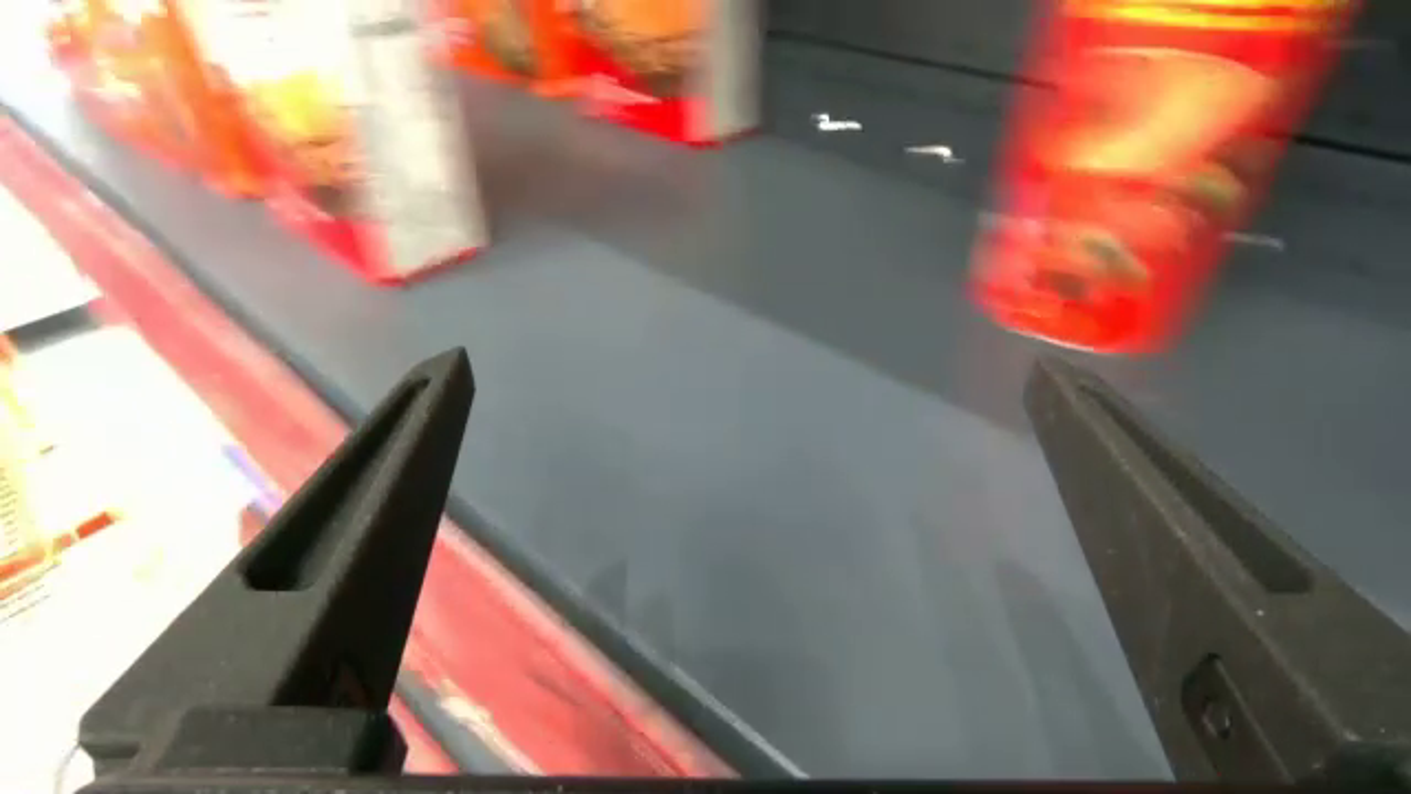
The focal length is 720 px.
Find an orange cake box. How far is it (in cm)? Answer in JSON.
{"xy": [664, 54], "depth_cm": 40.9}
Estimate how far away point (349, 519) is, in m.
0.089
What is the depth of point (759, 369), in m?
0.275
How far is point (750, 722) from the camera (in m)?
0.176
